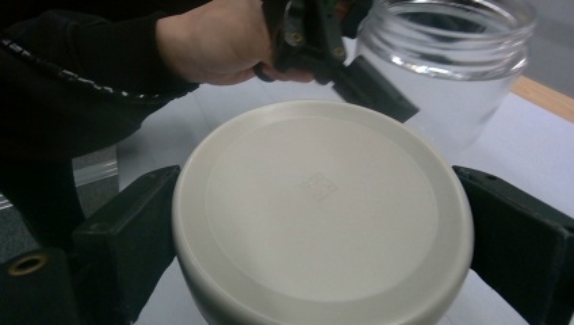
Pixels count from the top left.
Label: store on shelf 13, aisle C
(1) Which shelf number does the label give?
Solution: Shelf 13
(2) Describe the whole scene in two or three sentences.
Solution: A round, off-white object that looks like an upside-down bowl sits between two dark gripper jaws above a white surface. Behind it, a person in dark clothing holds another black gripper device. A clear glass jar stands at the upper right.
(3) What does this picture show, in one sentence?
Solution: It shows a smooth, round, off-white object between dark gripper jaws, with a person's hand on a black device and a glass jar in the background.
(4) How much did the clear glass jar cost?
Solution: I can't tell the jar's price from the photo.
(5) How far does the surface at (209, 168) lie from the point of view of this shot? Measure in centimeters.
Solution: The camera is 8.4 centimeters from the surface at (209, 168).
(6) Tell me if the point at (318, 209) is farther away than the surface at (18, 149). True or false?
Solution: False.
